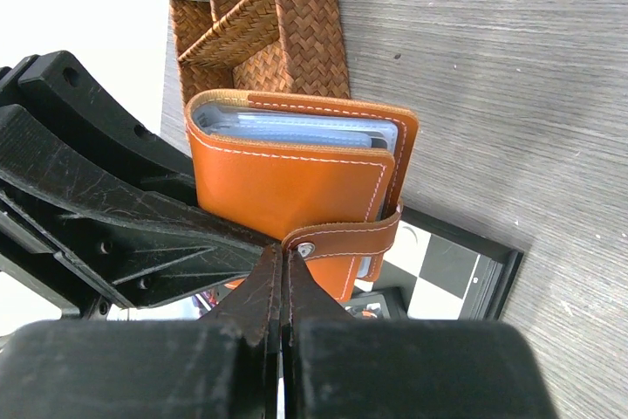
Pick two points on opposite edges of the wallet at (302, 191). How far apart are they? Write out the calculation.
Physical span ≈ 7.9 cm
Edges: (195, 172), (400, 209)
Span in pixels = √((400 - 195)² + (209 - 172)²) = 208 px
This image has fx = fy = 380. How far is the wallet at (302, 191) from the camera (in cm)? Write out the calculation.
Distance from the camera = focal length · physical span / span in pixels = 380 · 7.9 / 208 = 14.4 cm
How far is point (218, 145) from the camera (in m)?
0.125
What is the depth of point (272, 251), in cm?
13.2
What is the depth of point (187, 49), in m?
0.449
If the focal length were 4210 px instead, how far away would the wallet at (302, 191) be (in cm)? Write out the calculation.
Distance from the camera = focal length · physical span / span in pixels = 4210 · 7.9 / 208 = 159.9 cm
